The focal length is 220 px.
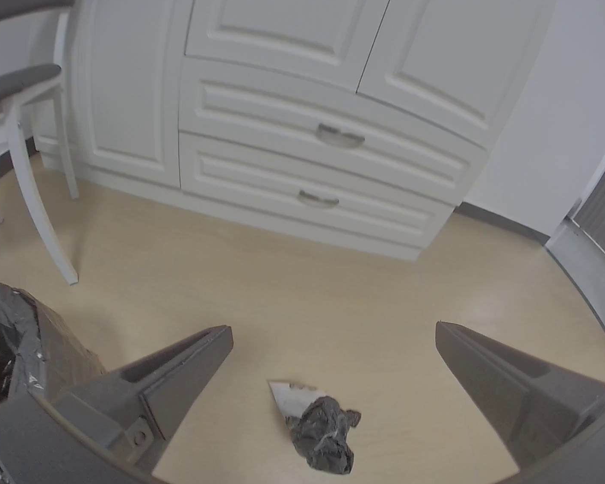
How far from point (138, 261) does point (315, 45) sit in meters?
0.644

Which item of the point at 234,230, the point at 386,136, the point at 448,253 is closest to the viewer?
the point at 386,136

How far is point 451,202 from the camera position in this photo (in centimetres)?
54.1

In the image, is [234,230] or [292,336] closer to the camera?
[292,336]

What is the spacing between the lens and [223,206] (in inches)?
25.51

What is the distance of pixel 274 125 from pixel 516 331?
105.3 cm

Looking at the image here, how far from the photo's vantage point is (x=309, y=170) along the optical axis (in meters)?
0.536

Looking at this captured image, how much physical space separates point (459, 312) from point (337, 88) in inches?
29.11

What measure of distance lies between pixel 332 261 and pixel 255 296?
254 millimetres

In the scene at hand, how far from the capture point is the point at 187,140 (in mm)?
506

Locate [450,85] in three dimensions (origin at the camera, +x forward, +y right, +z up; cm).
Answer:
(35.1, 32.3, 34.3)

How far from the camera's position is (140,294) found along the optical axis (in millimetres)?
445

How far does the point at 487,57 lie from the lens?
28.4cm

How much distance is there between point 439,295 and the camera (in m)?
0.645

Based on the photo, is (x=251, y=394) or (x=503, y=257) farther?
(x=503, y=257)

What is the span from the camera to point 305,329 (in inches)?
19.13

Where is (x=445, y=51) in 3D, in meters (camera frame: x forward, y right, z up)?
(0.304, 0.294, 0.398)

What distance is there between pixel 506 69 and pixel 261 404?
2.882 feet

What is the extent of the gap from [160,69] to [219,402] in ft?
2.320

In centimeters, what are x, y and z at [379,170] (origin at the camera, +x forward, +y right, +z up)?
(50.7, 18.9, 17.5)

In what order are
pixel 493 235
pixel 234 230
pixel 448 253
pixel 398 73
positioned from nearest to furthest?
pixel 398 73, pixel 234 230, pixel 448 253, pixel 493 235

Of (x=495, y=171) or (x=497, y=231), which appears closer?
(x=495, y=171)

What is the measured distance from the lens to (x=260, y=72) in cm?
38.7
